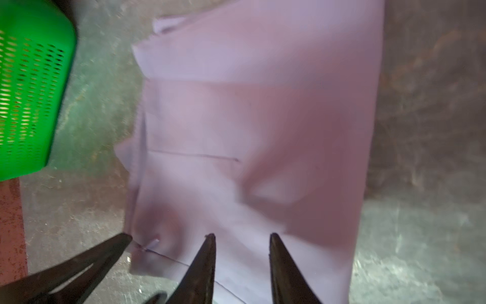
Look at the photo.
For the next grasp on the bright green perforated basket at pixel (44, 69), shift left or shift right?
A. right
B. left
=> B
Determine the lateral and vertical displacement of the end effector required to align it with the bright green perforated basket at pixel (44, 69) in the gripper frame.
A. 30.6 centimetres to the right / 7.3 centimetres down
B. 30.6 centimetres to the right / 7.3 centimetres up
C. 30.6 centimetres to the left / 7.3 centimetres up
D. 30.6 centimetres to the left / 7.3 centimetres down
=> C
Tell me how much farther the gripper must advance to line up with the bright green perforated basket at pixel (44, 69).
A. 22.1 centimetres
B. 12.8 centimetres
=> A
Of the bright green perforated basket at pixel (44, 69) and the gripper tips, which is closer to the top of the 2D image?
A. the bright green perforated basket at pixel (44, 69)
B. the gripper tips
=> A
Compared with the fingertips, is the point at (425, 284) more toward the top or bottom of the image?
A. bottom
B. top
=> A
